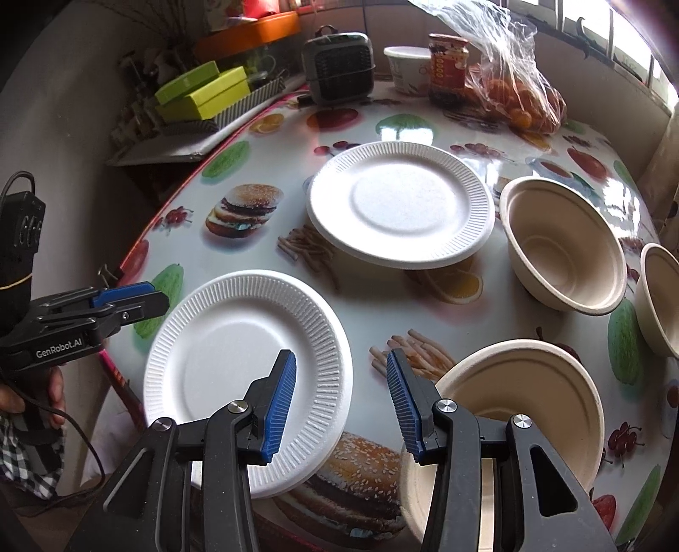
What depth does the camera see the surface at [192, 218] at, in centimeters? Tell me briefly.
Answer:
Around 28.9 centimeters.
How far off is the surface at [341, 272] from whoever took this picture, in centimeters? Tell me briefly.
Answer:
That's 21.1 centimeters.
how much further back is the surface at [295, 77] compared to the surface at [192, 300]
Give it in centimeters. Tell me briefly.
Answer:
The surface at [295, 77] is 33.8 centimeters farther back.
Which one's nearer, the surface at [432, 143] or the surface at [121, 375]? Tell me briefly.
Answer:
The surface at [121, 375] is closest.
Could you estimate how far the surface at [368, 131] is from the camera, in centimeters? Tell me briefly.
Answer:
Maybe 31.3 centimeters.
